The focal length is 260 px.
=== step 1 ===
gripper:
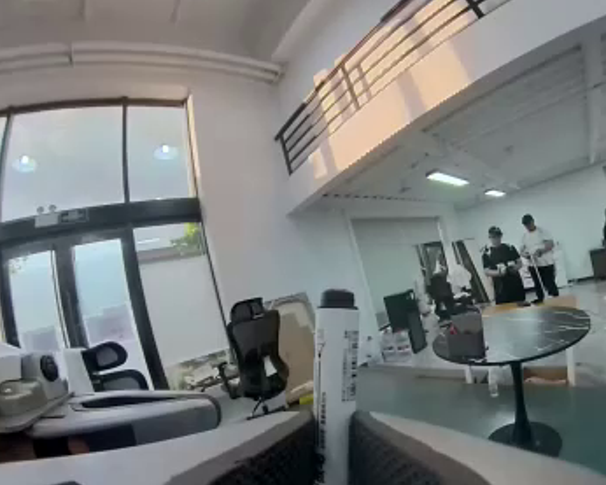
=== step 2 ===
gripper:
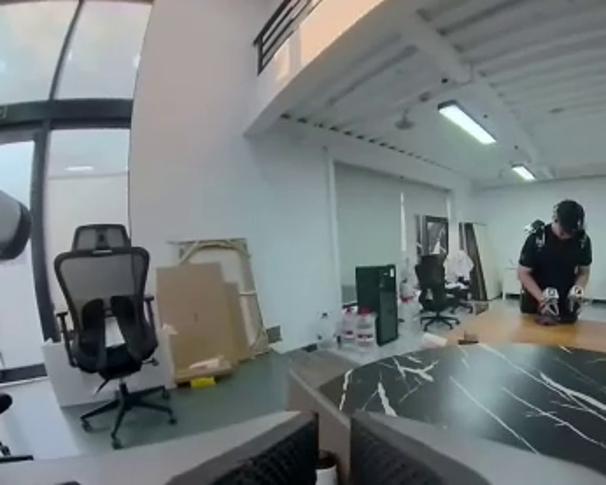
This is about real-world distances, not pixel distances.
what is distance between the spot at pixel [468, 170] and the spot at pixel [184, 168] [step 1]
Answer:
5.10 meters.
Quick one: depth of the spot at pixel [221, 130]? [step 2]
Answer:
3.07 meters.
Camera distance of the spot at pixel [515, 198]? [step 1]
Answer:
5.64 meters.
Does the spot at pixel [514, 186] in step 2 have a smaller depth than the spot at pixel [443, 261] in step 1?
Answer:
Yes.
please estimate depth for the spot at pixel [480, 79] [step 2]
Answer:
2.17 meters.
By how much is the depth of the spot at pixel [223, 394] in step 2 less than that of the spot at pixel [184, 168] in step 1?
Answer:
2.00 meters.
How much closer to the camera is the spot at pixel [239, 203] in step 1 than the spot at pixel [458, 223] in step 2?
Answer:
1.68 meters.
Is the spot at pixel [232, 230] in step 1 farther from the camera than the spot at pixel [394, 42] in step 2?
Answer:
Yes.
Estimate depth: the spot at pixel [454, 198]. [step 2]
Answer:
5.58 meters.
